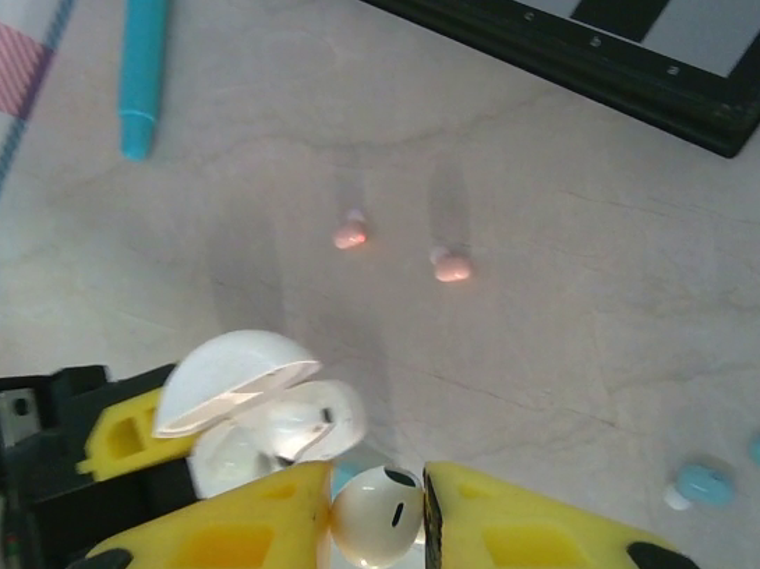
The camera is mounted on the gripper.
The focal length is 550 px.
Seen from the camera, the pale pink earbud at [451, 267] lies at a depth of 32 cm.
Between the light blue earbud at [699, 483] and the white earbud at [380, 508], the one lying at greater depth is the light blue earbud.
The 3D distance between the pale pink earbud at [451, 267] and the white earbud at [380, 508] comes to 24 cm.
